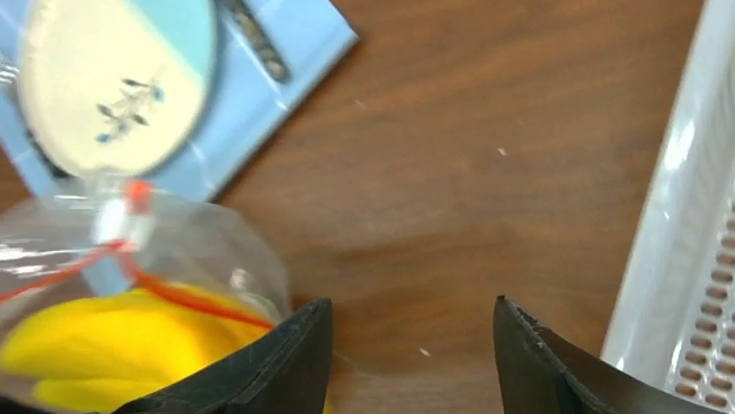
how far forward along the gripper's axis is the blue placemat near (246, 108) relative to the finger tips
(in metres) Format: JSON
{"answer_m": 0.242}
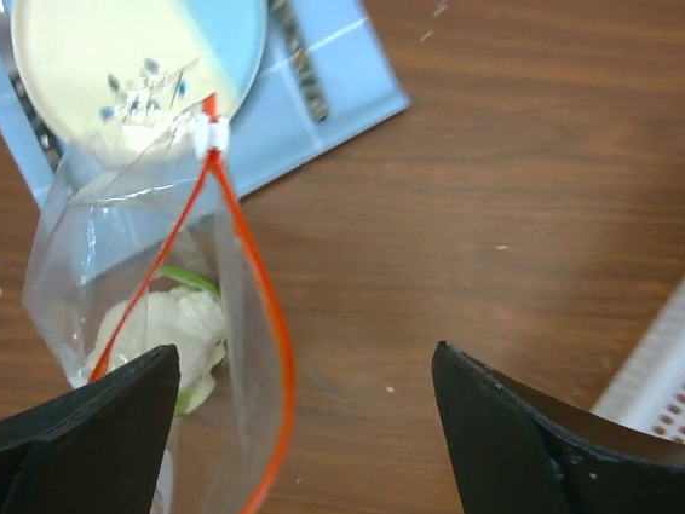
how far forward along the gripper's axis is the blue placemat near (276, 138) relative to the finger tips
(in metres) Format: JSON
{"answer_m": 0.248}
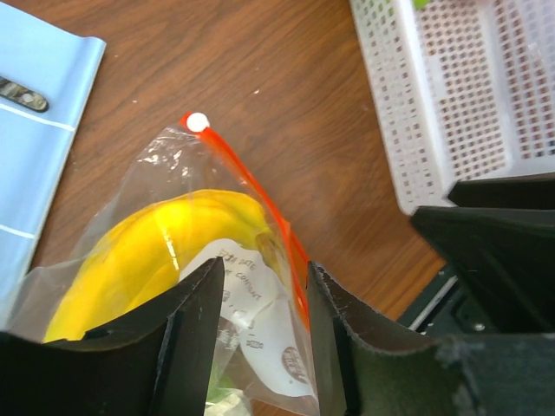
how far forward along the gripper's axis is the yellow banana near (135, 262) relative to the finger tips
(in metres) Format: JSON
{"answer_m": 0.041}
